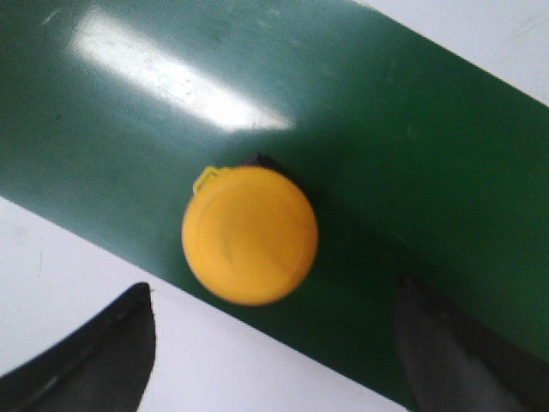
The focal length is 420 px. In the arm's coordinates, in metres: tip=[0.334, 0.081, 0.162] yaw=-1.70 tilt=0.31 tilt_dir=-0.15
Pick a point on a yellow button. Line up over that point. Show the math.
Yellow button: at (250, 233)
Spot straight below the gripper: (281, 300)
Gap right in the image ~ -0.009 m
Gap up in the image ~ 0.021 m
Image right, in the arm's axes = (cos(yaw), sin(yaw)) = (cos(-1.70), sin(-1.70)) = (-0.129, -0.992)
Image up, in the arm's axes = (-sin(yaw), cos(yaw)) = (0.992, -0.129)
Move = gap right * image right + gap up * image up = -0.009 * (-0.129, -0.992) + 0.021 * (0.992, -0.129) = (0.022, 0.006) m
Target = tip + move = (0.334, 0.081) + (0.022, 0.006) = (0.356, 0.087) m
Length of the move = sqrt(0.022**2 + 0.006**2) = 0.023 m
Lined up to begin with (within 0.02 m)? 0.023 >= 0.02, so no
